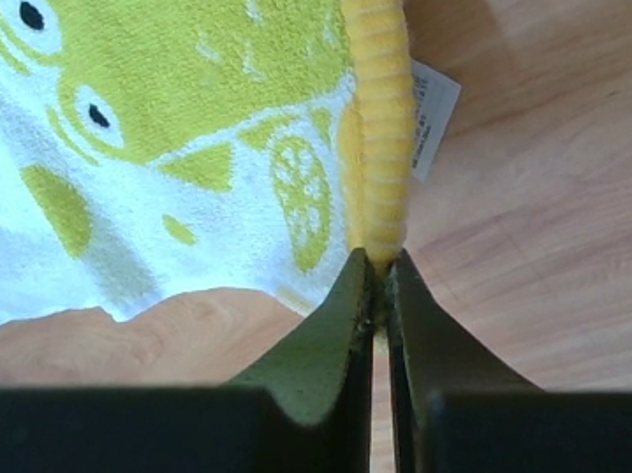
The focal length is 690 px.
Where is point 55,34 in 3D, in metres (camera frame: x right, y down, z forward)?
(-0.076, -0.059, 0.202)

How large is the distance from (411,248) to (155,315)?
14.0 centimetres

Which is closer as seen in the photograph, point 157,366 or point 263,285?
point 263,285

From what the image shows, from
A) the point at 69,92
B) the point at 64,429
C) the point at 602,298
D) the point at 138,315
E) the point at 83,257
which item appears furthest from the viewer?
the point at 138,315

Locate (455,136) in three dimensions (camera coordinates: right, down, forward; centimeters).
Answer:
(3.3, -2.4, 15.8)

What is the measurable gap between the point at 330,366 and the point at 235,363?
207 mm

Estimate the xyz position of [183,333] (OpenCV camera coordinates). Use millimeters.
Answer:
(-53, 39, 291)

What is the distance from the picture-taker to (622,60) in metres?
0.126

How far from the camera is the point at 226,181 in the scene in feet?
0.671

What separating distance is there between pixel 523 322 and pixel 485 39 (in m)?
0.085

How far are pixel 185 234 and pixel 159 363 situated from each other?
0.108m

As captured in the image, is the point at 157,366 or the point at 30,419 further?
the point at 157,366

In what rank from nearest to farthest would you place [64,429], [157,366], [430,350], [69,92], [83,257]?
1. [64,429]
2. [430,350]
3. [69,92]
4. [83,257]
5. [157,366]

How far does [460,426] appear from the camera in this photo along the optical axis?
1.37 inches

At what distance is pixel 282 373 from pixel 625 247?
10.6cm

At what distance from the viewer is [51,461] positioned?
0.114 feet

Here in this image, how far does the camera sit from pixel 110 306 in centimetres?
28.1

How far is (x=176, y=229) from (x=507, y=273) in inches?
4.42

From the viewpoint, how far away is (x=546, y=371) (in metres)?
0.196

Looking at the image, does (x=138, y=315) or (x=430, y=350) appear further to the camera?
(x=138, y=315)

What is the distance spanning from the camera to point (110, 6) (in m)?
0.183

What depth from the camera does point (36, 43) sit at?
0.209 meters

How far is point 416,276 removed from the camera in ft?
0.401
